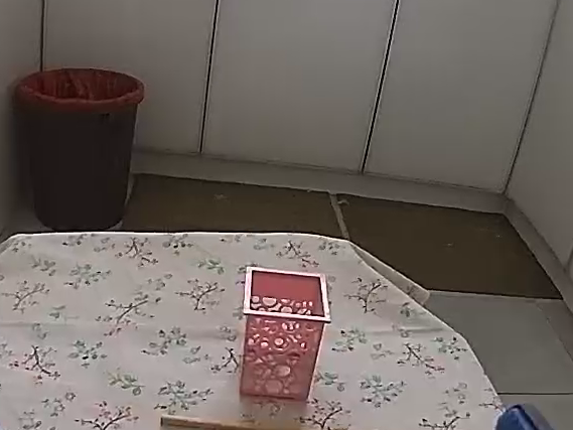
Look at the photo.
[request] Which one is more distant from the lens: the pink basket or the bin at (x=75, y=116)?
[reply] the bin
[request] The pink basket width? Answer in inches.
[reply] 2.7 inches
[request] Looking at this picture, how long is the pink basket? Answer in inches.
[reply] 4.8 inches
